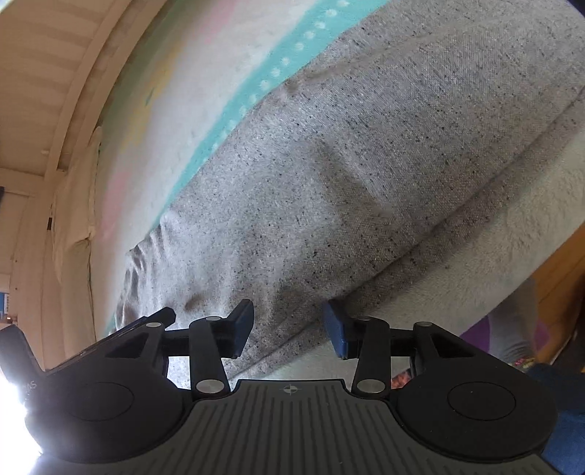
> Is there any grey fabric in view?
Yes, there is.
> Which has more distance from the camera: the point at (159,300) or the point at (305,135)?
The point at (159,300)
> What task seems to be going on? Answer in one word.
Folding
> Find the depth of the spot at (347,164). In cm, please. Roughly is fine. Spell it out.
Fifteen centimetres
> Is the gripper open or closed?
The gripper is open, with a gap between its two black fingers.
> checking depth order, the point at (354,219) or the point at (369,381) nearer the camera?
The point at (369,381)
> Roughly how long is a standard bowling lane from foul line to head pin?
It is about 60 feet, or a little over 18 metres, long.
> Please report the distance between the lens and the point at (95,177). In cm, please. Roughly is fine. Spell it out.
Eighty-eight centimetres
